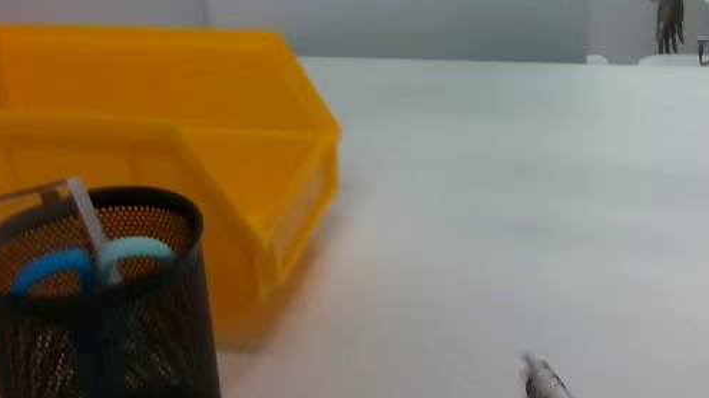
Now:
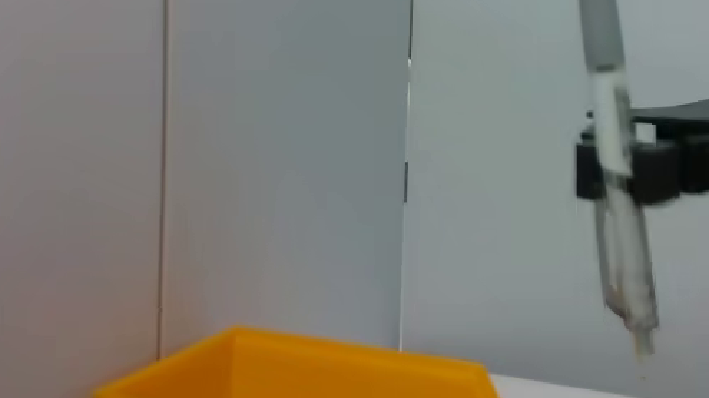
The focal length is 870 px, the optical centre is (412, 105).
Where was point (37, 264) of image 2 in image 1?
out of view
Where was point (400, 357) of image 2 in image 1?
[188, 33]
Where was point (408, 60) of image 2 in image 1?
out of view
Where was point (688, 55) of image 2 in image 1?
out of view
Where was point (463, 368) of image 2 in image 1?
[256, 36]
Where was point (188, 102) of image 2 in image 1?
out of view
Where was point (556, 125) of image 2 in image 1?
out of view
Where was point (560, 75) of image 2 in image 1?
out of view
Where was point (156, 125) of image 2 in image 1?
out of view
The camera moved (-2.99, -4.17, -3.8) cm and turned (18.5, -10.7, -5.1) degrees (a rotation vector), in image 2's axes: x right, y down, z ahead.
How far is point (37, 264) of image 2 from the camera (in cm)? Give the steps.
Same point in image 1: out of view, so can't triangulate
Depth ≈ 46.9 cm
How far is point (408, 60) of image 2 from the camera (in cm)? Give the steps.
Same point in image 1: out of view, so can't triangulate
Depth ≈ 92.2 cm
